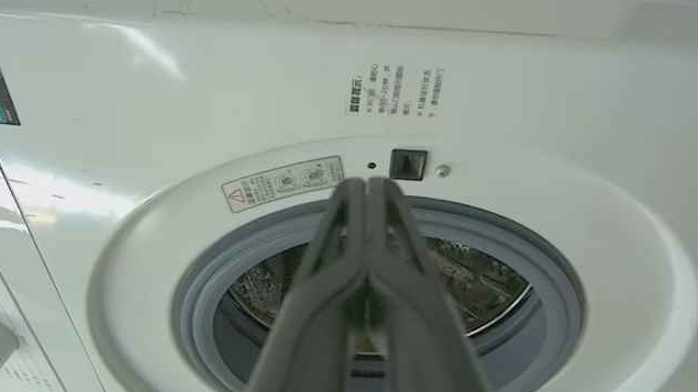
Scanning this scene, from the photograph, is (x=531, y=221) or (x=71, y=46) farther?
(x=531, y=221)

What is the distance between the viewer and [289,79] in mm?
274

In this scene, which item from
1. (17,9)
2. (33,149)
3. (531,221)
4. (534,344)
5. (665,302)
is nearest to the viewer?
(17,9)

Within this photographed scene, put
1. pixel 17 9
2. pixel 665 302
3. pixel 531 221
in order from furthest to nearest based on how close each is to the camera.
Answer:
pixel 665 302
pixel 531 221
pixel 17 9

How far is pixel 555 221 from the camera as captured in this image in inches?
14.56

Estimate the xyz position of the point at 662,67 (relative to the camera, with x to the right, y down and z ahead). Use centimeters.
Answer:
(15.9, -6.6, 26.7)

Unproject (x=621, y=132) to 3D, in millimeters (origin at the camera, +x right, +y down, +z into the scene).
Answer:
(150, -36, 294)

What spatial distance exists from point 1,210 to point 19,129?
7.6cm

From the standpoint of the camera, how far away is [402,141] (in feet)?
1.060

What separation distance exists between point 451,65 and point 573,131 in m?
0.082

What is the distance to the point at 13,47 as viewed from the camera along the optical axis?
26.6 cm

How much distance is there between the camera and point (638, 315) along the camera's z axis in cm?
44.4

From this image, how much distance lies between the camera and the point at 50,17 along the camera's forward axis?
10.02 inches

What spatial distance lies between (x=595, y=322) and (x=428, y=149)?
0.790 feet

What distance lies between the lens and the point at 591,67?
0.878ft

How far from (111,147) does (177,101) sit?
0.054 meters

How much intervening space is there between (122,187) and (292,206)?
10.5 centimetres

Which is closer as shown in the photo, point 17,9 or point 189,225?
point 17,9

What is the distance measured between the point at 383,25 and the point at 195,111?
11.0 cm

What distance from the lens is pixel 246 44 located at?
262 millimetres

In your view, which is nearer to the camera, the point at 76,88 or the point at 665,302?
the point at 76,88

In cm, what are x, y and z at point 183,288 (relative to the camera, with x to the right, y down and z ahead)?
(-12.7, 7.0, 42.3)

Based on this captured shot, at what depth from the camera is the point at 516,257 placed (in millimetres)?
388
